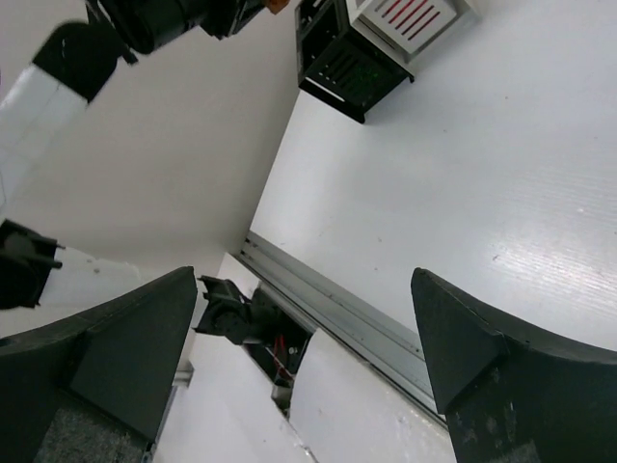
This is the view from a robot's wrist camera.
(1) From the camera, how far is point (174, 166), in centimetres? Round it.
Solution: Looks like 78 cm.
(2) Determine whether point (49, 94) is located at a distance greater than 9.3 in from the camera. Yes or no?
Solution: Yes
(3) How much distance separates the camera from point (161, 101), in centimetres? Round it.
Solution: Roughly 74 cm.
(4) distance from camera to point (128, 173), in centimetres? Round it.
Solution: Depth: 74 cm.
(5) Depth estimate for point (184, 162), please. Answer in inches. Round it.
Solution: It's roughly 31 in from the lens.
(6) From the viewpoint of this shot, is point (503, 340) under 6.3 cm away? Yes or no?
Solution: No
